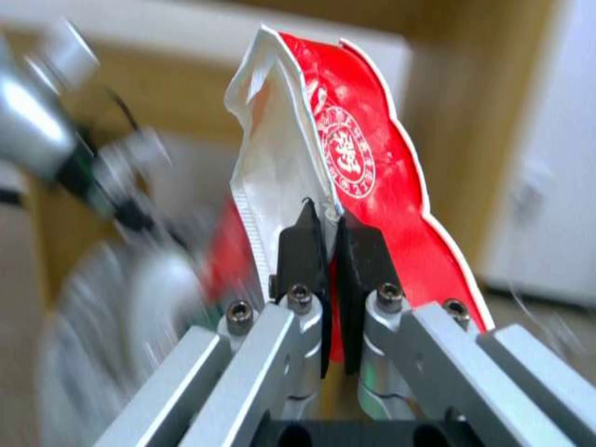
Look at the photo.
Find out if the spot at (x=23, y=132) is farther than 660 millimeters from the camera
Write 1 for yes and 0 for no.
0
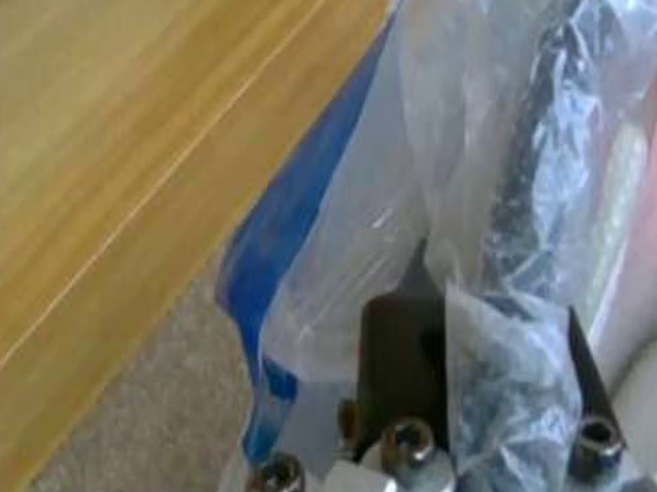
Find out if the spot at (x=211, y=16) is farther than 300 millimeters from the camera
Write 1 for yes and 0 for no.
1
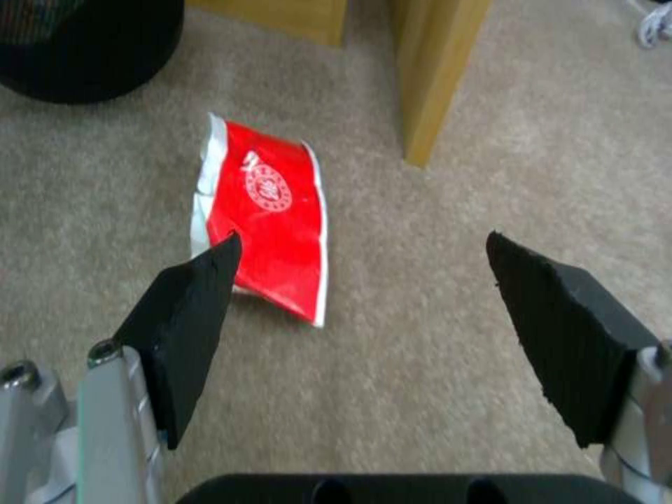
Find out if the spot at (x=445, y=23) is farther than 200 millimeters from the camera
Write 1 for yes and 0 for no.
1
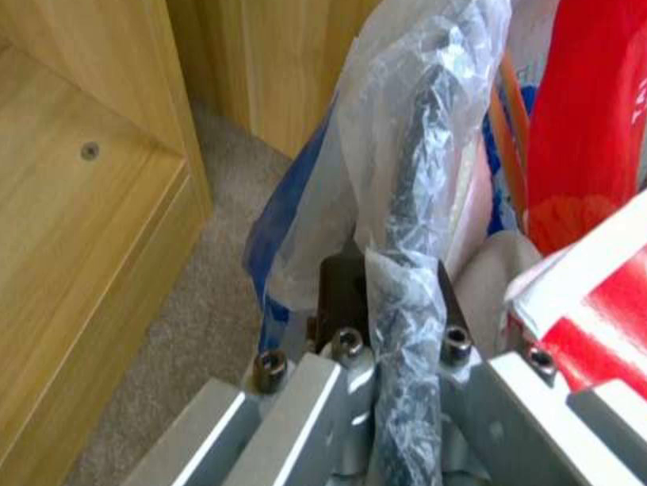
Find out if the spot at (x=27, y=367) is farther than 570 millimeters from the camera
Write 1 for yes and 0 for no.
0
